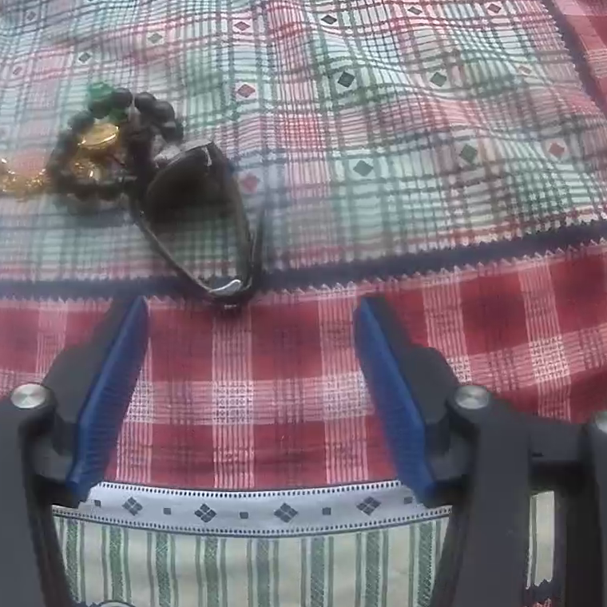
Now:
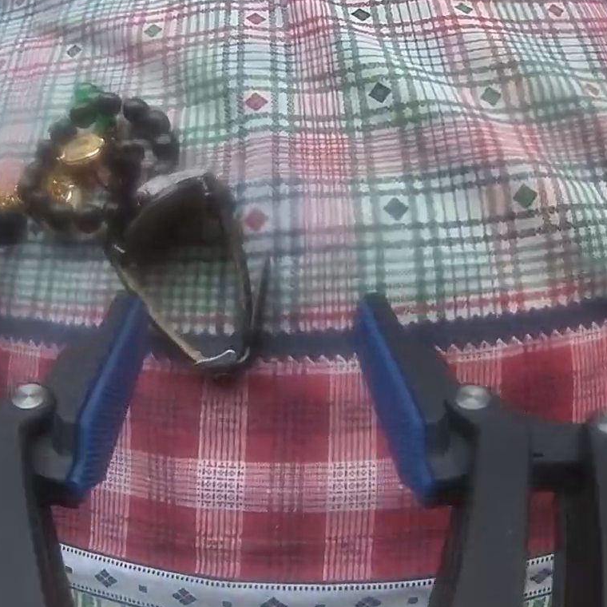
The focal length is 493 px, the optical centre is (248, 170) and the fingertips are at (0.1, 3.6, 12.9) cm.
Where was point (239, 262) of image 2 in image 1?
[239, 214]
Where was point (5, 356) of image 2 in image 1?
[35, 315]
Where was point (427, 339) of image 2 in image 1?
[396, 269]
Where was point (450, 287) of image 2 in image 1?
[411, 227]
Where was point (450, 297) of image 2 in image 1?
[411, 234]
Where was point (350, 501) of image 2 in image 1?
[343, 409]
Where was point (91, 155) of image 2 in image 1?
[108, 140]
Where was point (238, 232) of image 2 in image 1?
[236, 191]
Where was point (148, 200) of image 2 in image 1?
[164, 163]
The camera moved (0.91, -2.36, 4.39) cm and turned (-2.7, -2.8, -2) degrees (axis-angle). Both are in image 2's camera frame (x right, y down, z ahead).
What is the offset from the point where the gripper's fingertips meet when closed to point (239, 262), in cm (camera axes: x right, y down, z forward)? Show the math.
In image 1: (239, 214)
Lens distortion: small
With the camera's turn undone = (239, 214) rotated by (2.7, 2.8, 2) degrees = (262, 191)
Shift in y = 191 - 262 = -71 px
Pixels from centre = 191 - 170 = 21 px
Depth = (focal length * move down - pixels from centre * move ahead) / shift = (493 * (-2.36) - 21 * 4.39) / (-71) = (-1163.48 - 92.19) / (-71) = -1255.67 / (-71) = 17.7 cm
Right of the camera = (x - centre x) * depth / focal length = (239 - 248) * 17.7 / 493 = -0.3 cm
Down from the camera = (y - centre y) * depth / focal length = (262 - 170) * 17.7 / 493 = 3.3 cm
Offset = (right, down, depth) - fingertips = (-0.3, 3.3, 17.7) - (0.1, 3.6, 12.9) = (-0.4, -0.3, 4.8) cm
Between the fingers? no
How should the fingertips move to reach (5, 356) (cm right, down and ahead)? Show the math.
In image 1: (35, 315)
Lens distortion: too large to triangulate
Depth ≈ 18.5 cm
Right of the camera ≈ -10.6 cm
Down from the camera ≈ 8.1 cm
Offset = (right, down, depth) - fingertips = (-10.6, 8.1, 18.5) - (0.1, 3.6, 12.9) = (-10.7, 4.5, 5.6) cm
Between the fingers? no
